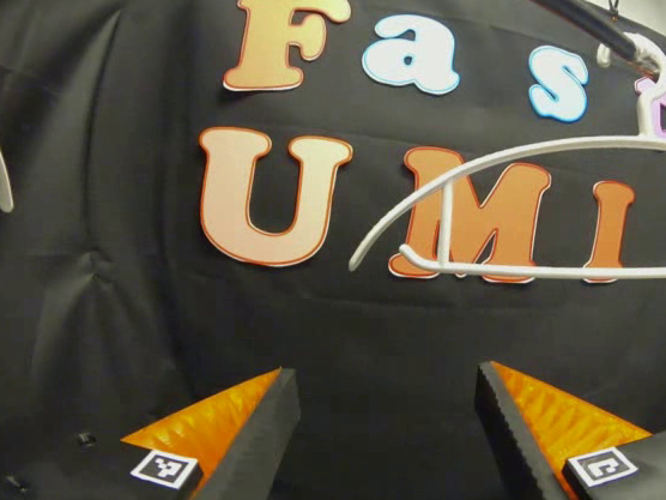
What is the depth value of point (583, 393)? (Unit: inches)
31.7
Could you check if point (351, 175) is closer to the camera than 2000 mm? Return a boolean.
true
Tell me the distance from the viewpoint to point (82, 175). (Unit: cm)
70.6
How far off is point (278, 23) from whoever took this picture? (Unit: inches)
28.8
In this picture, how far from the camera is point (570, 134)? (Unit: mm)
741
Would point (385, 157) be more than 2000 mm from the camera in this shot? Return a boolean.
false
